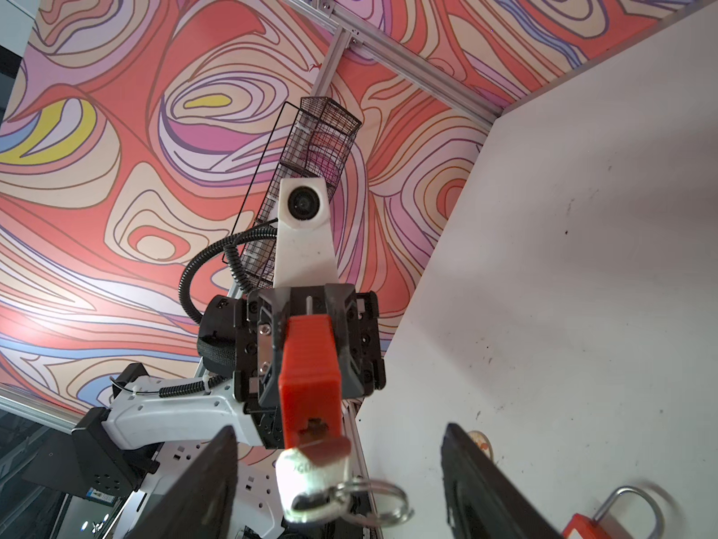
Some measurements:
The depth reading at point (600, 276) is 317 millimeters.
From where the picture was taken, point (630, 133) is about 355 millimeters away.
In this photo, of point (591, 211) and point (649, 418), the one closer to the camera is point (649, 418).
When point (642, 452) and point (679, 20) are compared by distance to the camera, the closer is point (642, 452).
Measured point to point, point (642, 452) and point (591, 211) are 228 millimeters apart.
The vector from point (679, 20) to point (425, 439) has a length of 558 millimeters.
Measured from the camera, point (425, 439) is 450 millimeters away.
